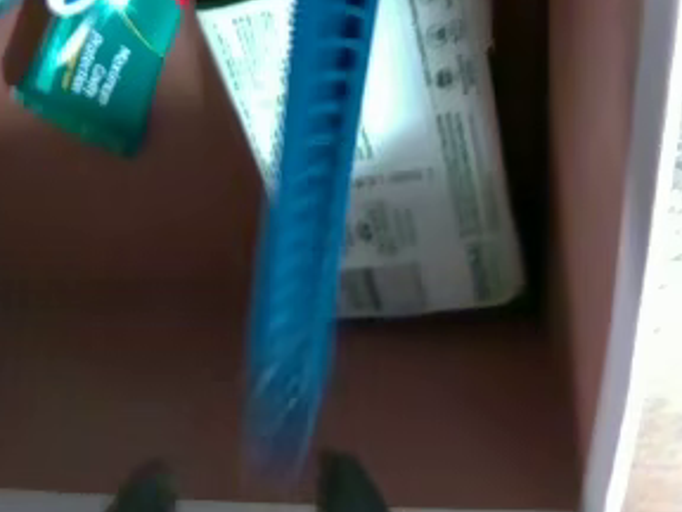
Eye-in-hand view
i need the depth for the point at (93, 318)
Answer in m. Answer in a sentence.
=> The camera is separated from the point at (93, 318) by 0.217 meters.
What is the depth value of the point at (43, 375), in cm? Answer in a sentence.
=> The point at (43, 375) lies at roughly 19.9 centimeters from the camera.
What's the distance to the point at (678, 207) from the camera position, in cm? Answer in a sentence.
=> Along the camera's viewing axis, the point at (678, 207) is 20.2 centimeters out.
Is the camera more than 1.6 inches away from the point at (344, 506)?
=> yes
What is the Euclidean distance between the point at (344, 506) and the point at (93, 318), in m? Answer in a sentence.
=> The actual distance between the point at (344, 506) and the point at (93, 318) is close to 0.154 meters.
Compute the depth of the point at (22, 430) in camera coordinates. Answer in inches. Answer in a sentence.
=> The point at (22, 430) appears at a camera distance of 7.2 inches.
